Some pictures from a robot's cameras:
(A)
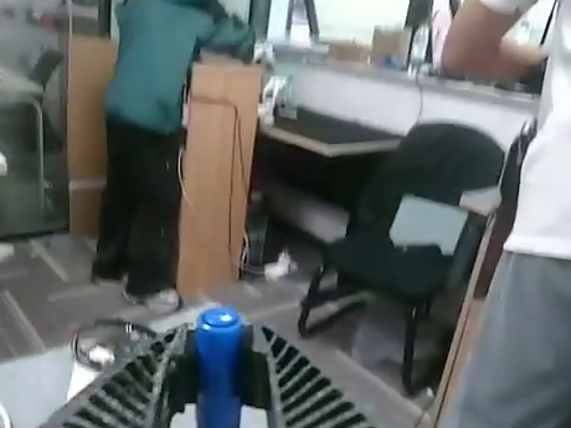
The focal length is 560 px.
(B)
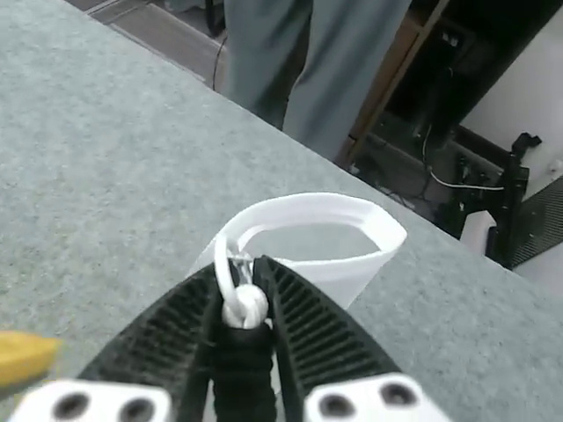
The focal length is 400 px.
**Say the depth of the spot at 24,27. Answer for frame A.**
approximately 2.18 m

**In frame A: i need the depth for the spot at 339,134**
approximately 2.12 m

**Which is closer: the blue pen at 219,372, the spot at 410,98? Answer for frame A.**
the blue pen at 219,372

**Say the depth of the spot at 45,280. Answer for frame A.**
approximately 2.06 m

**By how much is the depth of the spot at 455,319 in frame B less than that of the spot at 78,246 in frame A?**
1.95 m

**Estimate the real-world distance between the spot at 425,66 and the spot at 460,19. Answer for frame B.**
approximately 0.19 m

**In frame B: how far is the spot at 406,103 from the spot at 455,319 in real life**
approximately 1.27 m

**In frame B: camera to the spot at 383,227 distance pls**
approximately 0.20 m

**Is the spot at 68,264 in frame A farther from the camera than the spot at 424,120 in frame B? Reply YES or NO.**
YES

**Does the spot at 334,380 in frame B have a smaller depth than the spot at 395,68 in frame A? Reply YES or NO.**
YES

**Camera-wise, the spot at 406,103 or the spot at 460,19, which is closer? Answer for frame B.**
the spot at 460,19

